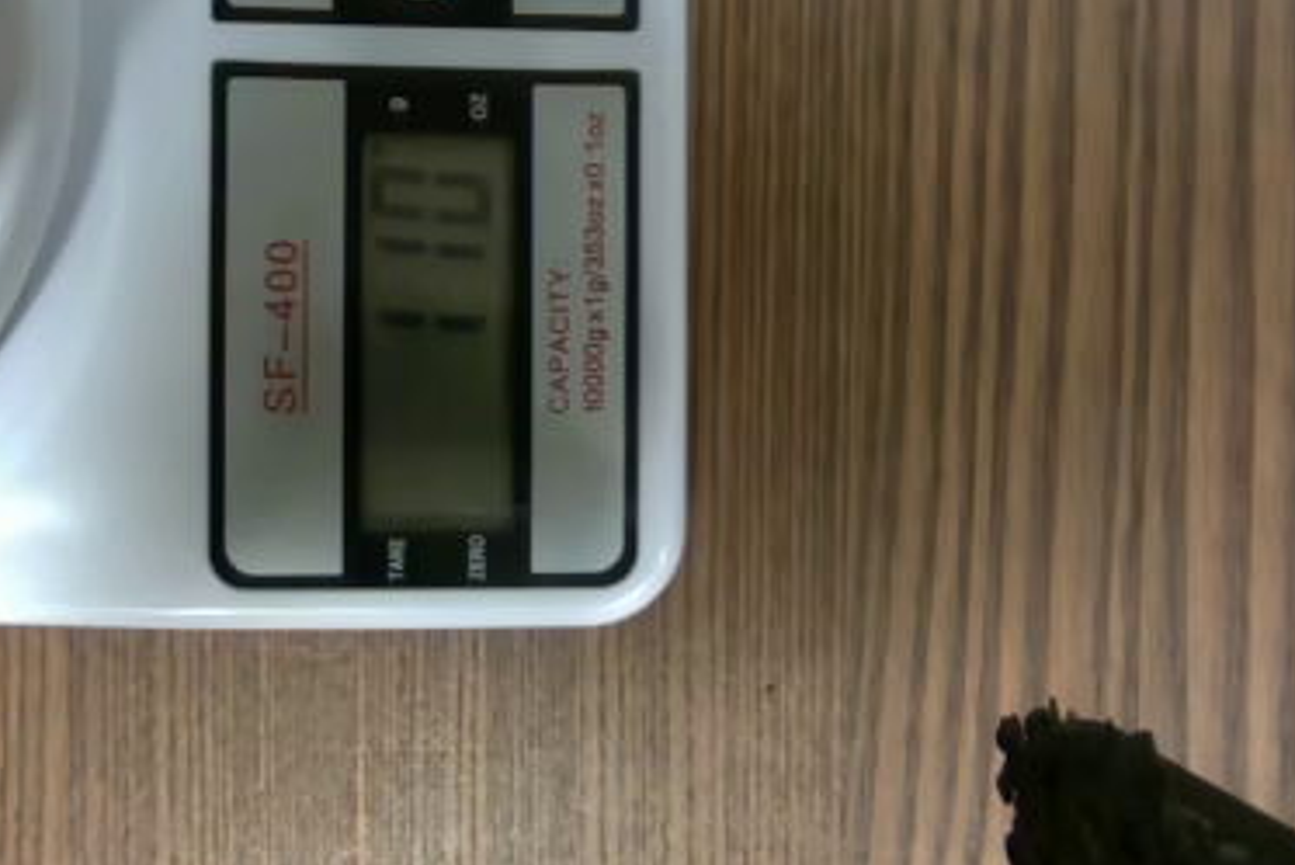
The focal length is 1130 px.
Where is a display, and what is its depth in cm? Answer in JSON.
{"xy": [439, 349], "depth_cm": 14.7}
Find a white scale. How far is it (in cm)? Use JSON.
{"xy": [241, 369], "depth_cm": 14.6}
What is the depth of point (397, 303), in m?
0.147
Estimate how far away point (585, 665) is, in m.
0.165
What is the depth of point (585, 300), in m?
0.149
